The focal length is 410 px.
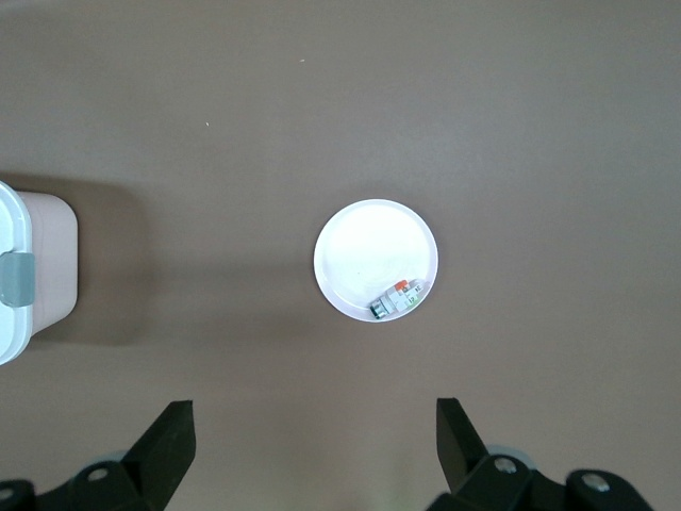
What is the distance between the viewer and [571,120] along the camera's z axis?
23.55 inches

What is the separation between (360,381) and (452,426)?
550 millimetres

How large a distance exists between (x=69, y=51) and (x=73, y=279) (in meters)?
0.34

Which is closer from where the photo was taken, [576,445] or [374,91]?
[374,91]

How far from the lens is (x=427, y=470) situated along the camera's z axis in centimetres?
67.6

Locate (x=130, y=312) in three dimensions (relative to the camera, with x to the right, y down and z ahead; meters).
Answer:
(-0.337, 0.088, 0.649)

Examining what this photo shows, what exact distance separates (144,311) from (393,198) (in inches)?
16.85

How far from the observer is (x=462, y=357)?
64.9 cm

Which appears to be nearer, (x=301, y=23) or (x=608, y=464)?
(x=301, y=23)

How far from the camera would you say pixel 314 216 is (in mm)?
624

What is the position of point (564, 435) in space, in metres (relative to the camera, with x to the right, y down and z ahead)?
(0.361, 0.291, 0.664)

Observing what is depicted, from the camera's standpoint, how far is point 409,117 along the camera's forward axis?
60.2 cm

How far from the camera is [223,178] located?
61.9cm

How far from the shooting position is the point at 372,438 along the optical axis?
2.198 ft

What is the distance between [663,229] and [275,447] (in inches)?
27.44

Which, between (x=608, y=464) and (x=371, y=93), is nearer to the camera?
(x=371, y=93)

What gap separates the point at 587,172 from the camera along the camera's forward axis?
608 millimetres

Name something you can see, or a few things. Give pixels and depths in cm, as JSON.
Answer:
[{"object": "pale pink plate", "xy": [367, 240], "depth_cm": 62.2}]
